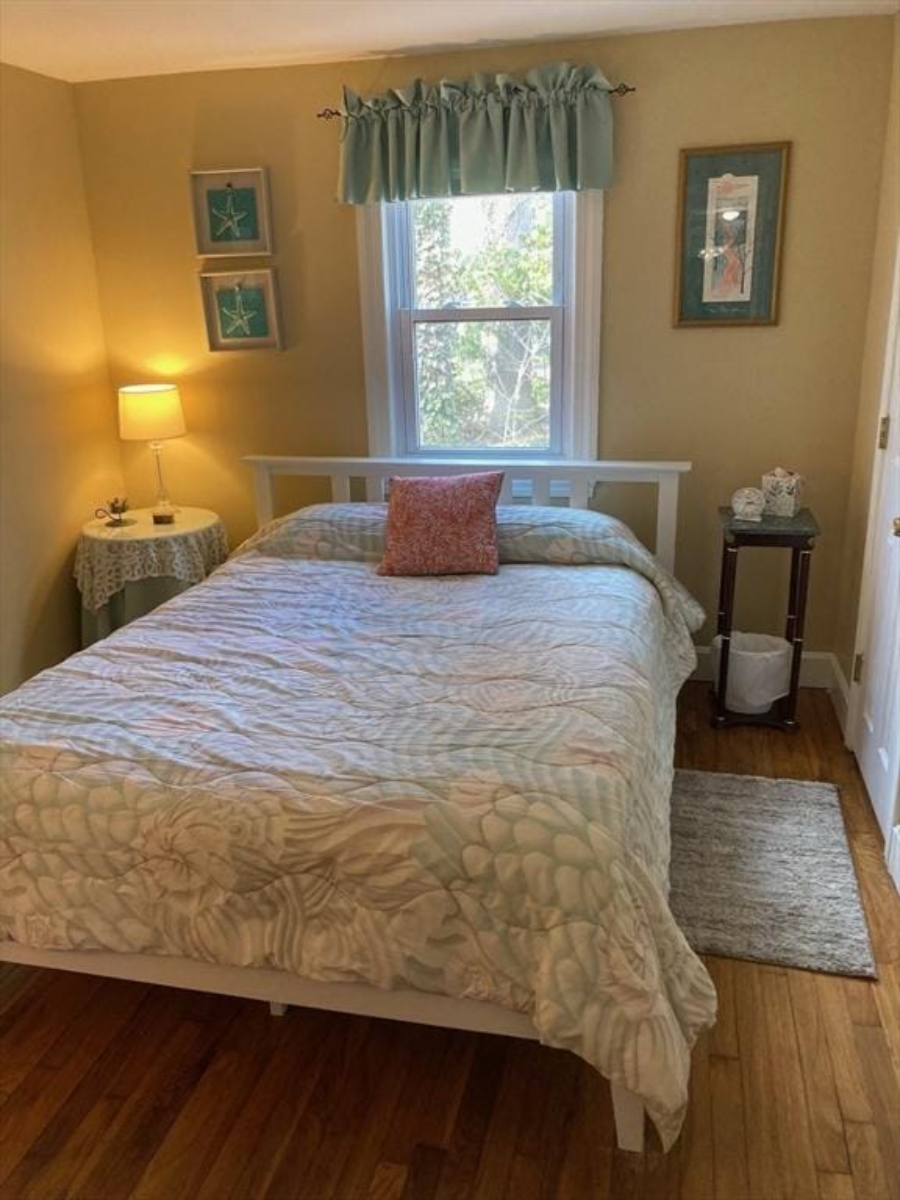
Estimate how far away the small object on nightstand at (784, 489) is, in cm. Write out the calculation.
Edges: (781, 467), (781, 518)
Physical size ≈ 17.5 cm
Apparent size = 518 − 467 = 51 px
Focal length ≈ 920 px
Depth = focal length × physical size ÷ apparent size = 920 × 17.5 ÷ 51 = 315.7 cm
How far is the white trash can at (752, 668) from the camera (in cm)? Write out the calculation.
Edges: (751, 632), (751, 716)
Physical size ≈ 29.3 cm
Apparent size = 716 − 632 = 84 px
Depth = focal length × physical size ÷ apparent size = 920 × 29.3 ÷ 84 = 320.9 cm
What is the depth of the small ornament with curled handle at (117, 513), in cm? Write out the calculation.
Edges: (94, 519), (133, 519)
Physical size ≈ 15.8 cm
Apparent size = 133 − 94 = 39 px
Depth = focal length × physical size ÷ apparent size = 920 × 15.8 ÷ 39 = 372.7 cm
